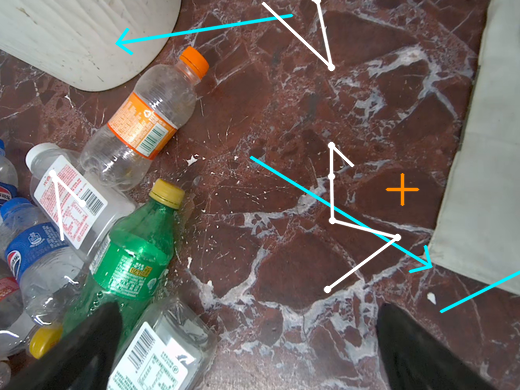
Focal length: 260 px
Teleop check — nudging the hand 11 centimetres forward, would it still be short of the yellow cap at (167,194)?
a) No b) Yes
b)
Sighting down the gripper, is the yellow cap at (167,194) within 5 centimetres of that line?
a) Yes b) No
b)
